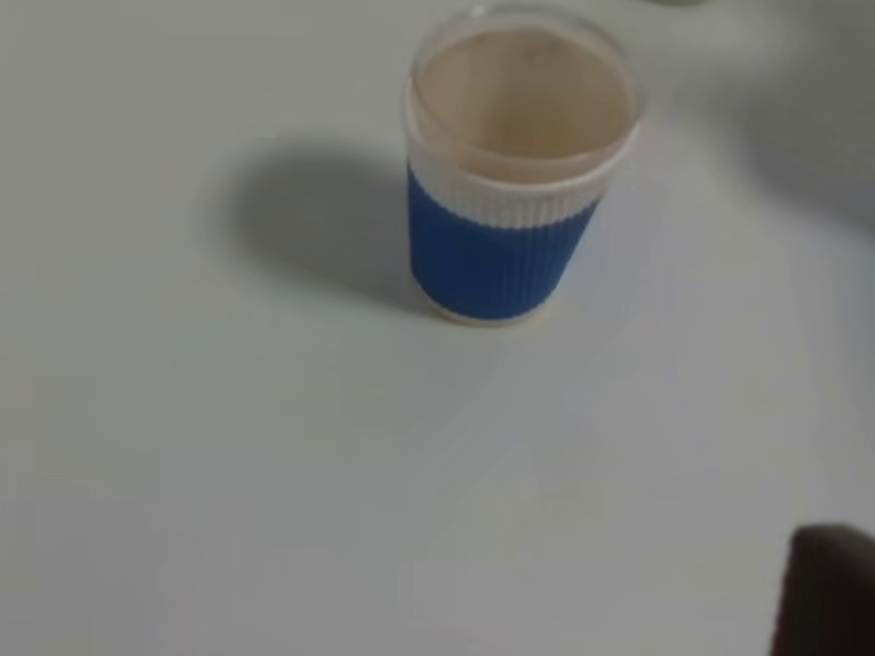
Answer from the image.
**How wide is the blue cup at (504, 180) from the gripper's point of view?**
about 4.0 centimeters

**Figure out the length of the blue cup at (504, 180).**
about 7.0 centimeters

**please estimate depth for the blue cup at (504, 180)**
about 21.9 centimeters

